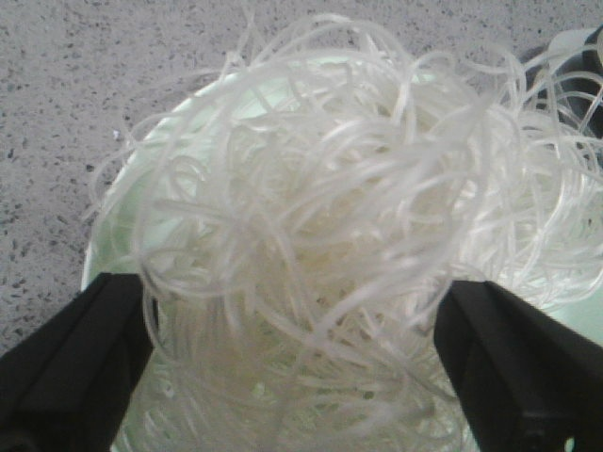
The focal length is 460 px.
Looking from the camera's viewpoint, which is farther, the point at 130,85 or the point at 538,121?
the point at 130,85

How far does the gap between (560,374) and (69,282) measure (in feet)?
0.479

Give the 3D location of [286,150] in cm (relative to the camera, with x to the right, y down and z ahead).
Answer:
(-0.4, -1.5, 12.2)

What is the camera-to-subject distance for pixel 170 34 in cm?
19.8

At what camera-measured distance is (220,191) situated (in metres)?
0.124

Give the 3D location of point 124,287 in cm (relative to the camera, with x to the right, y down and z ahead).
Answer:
(-3.7, 1.7, 9.7)

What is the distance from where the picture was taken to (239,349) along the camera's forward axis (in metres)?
0.105

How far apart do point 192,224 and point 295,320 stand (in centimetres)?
4.3

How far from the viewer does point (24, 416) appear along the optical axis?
65 mm

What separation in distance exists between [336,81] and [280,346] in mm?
73

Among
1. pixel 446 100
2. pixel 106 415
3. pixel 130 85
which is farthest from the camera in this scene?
pixel 130 85

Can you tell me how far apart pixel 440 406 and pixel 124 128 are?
0.477 ft

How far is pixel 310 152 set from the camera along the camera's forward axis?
118mm

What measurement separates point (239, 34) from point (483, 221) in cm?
13.7

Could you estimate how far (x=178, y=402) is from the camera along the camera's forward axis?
11.2 centimetres

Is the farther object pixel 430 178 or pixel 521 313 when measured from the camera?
pixel 430 178

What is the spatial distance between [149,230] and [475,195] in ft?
0.313

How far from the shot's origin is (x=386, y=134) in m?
0.119

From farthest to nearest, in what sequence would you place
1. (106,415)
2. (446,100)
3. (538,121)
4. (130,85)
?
1. (130,85)
2. (538,121)
3. (446,100)
4. (106,415)

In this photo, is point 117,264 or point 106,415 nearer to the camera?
point 106,415

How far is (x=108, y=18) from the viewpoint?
19.6cm

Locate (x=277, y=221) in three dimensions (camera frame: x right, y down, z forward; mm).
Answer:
(-6, 4, 111)

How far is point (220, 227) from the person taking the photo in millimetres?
118
